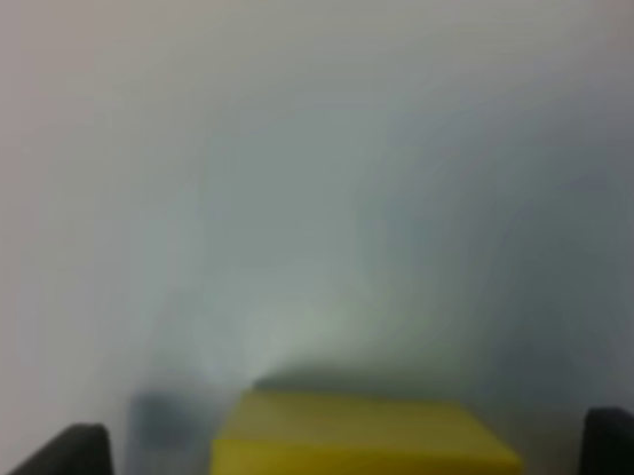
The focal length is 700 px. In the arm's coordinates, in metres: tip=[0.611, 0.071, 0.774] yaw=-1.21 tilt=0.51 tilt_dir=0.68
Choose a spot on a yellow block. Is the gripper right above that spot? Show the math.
Yellow block: at (317, 472)
Where the gripper would land: (330, 449)
Gap right in the image ≈ 0.002 m
Gap up in the image ≈ 0.002 m
Image right, in the arm's axes = (cos(yaw), sin(yaw)) = (cos(-1.21), sin(-1.21)) = (0.353, -0.936)
Image up, in the arm's axes = (-sin(yaw), cos(yaw)) = (0.936, 0.353)
Move = gap right · image right + gap up · image up = 0.002 · (0.353, -0.936) + 0.002 · (0.936, 0.353) = (0.003, -0.001) m
New position = tip + move = (0.611, 0.071) + (0.003, -0.001) = (0.614, 0.070) m
Length of the move = √(0.003² + (-0.001)²) = 0.003 m
Lined up (within 0.02 m)? 0.003 < 0.02, so yes
